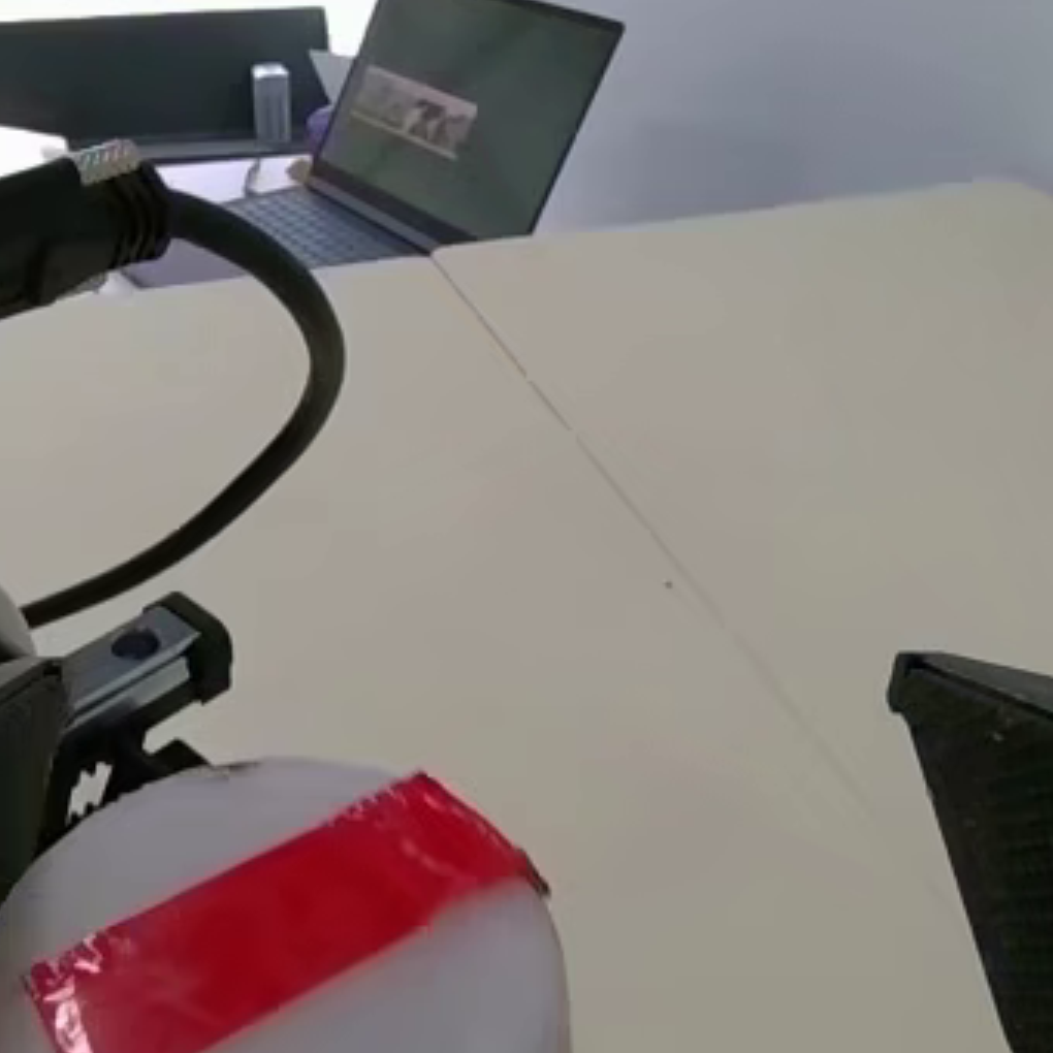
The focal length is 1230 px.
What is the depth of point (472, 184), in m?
1.009
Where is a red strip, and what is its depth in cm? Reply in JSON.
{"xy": [196, 967], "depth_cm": 8.0}
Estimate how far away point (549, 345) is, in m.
0.598
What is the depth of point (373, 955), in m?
0.082
